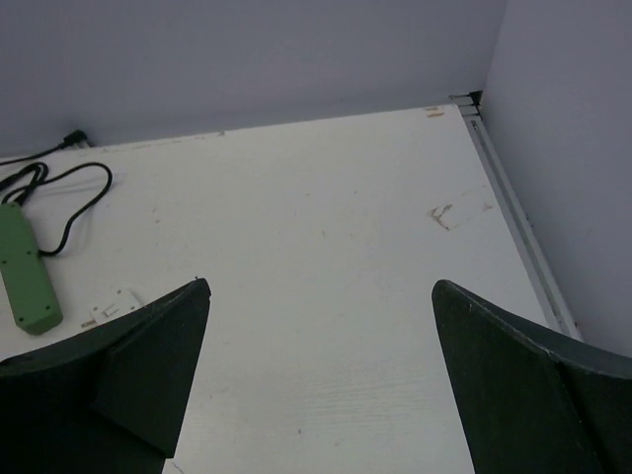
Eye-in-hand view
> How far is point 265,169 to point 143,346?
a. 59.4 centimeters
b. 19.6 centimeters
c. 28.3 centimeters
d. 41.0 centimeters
a
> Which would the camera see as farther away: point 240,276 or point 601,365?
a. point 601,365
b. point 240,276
b
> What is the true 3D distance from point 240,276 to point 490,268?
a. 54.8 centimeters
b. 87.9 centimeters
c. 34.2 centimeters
c
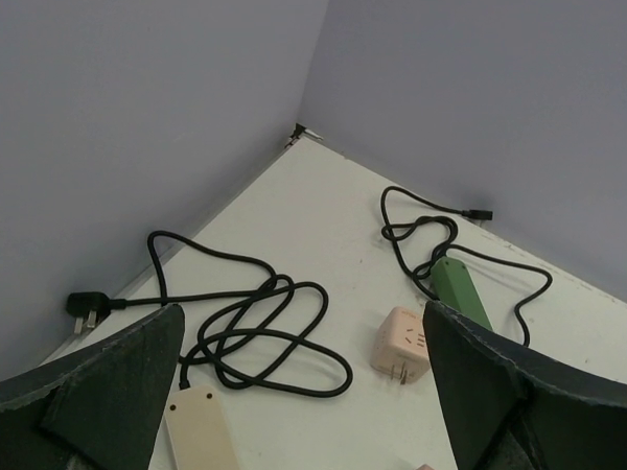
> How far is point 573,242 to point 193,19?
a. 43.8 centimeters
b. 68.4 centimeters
b
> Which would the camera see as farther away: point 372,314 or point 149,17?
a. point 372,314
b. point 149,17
a
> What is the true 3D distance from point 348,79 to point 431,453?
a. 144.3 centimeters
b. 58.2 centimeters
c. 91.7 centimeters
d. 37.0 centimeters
b
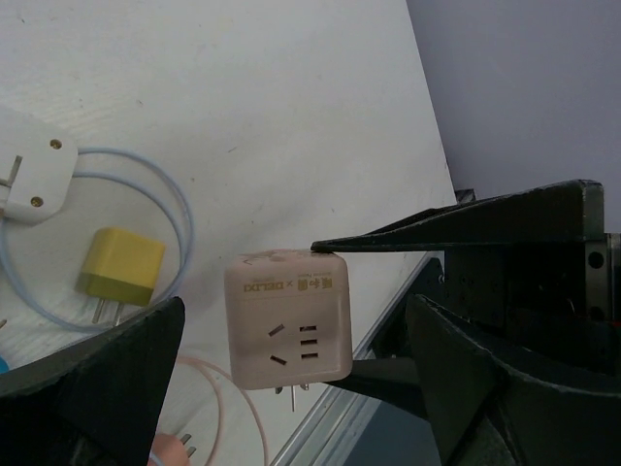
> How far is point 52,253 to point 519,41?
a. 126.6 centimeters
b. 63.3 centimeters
b
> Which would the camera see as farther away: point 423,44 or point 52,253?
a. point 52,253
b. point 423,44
b
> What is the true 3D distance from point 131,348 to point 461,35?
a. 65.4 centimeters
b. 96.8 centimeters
a
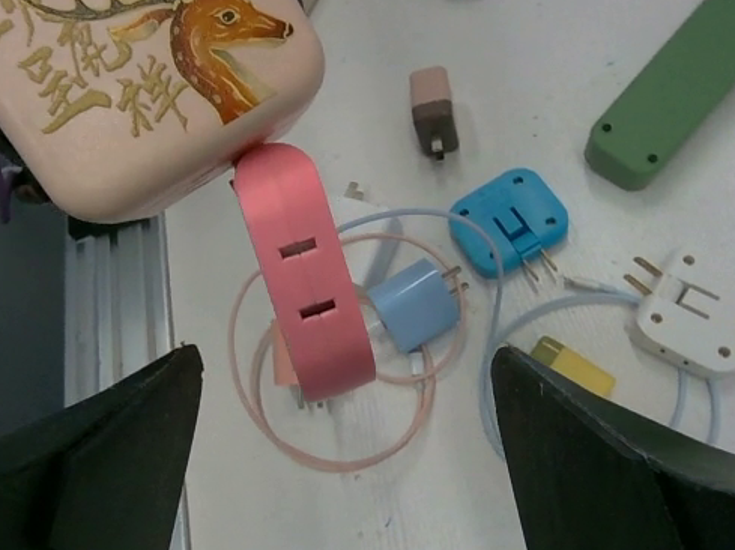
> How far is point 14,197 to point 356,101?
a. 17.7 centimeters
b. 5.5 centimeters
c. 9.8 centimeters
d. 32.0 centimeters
d
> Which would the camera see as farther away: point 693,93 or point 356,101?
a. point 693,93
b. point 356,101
b
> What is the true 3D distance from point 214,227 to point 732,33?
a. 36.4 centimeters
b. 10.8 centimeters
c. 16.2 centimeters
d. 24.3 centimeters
a
